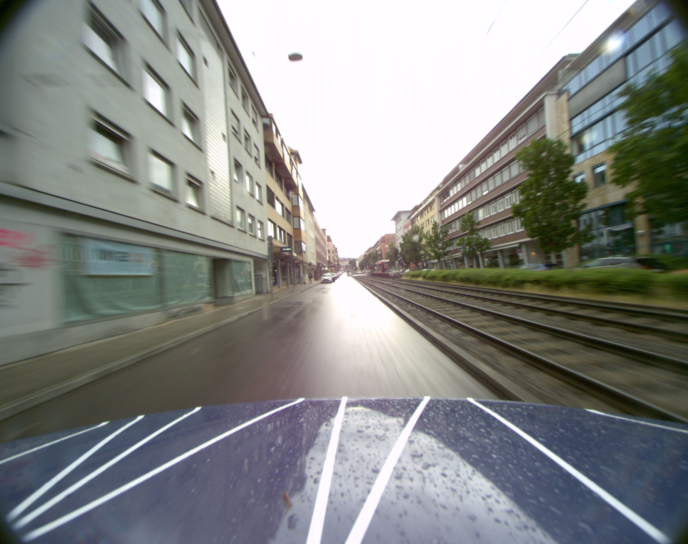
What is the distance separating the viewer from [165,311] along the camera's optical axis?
27.0ft

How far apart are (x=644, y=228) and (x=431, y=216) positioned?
4208 centimetres

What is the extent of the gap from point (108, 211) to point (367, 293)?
13287 mm

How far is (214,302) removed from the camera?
1307cm

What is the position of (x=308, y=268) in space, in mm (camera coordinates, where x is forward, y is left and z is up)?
(40511, 5877, 551)

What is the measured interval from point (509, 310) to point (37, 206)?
1246 cm

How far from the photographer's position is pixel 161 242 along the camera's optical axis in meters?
8.25

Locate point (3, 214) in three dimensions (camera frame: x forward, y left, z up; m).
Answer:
(4.48, 6.18, 1.04)

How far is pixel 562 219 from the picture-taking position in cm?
1827

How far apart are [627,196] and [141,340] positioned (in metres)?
24.0

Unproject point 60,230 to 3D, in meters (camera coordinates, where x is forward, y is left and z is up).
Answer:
(5.36, 6.18, 0.89)

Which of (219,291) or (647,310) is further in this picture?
(219,291)

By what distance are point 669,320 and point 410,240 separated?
2125 inches

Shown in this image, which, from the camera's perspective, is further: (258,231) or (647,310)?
(258,231)

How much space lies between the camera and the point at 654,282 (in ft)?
24.4

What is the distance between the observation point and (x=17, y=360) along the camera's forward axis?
177 inches

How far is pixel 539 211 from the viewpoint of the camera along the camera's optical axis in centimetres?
1930

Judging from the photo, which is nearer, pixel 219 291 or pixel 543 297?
pixel 543 297

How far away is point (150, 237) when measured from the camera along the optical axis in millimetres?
7798

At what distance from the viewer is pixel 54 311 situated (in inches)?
202

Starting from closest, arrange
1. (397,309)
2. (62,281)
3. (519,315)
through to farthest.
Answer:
(62,281) < (519,315) < (397,309)

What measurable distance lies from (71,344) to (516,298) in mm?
14459

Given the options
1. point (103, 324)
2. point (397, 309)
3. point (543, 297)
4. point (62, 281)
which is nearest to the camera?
point (62, 281)
